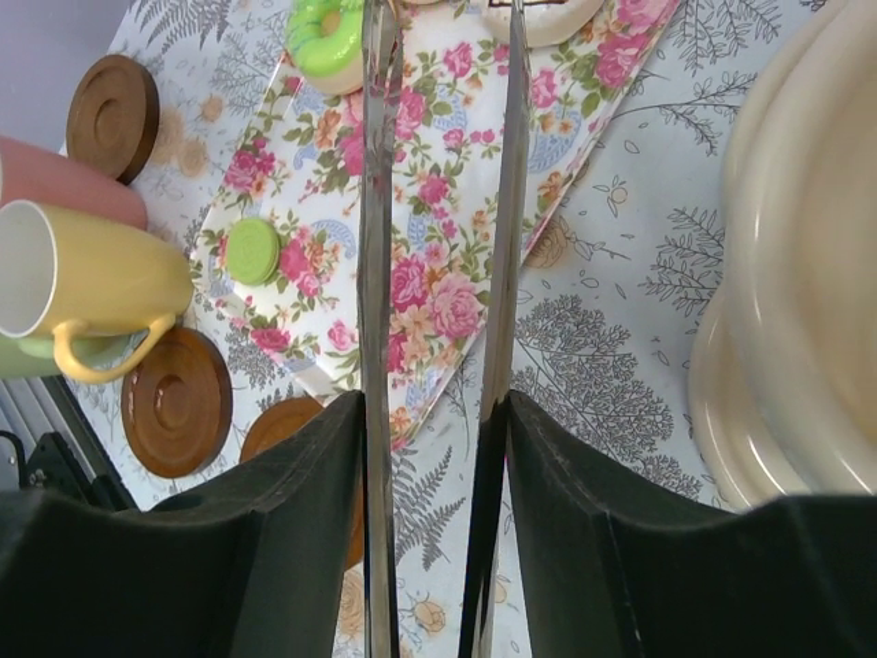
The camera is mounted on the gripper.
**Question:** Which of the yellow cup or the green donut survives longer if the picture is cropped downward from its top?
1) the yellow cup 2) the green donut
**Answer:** 1

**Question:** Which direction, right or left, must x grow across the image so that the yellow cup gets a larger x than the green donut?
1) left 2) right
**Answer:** 1

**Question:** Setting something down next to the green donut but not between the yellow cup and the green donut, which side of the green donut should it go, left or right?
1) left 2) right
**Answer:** 2

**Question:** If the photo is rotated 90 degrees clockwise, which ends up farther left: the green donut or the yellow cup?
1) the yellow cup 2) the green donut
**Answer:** 1

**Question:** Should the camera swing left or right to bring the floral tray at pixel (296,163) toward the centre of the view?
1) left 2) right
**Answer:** 1

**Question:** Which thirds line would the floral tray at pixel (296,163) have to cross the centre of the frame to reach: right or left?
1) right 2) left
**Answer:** 1

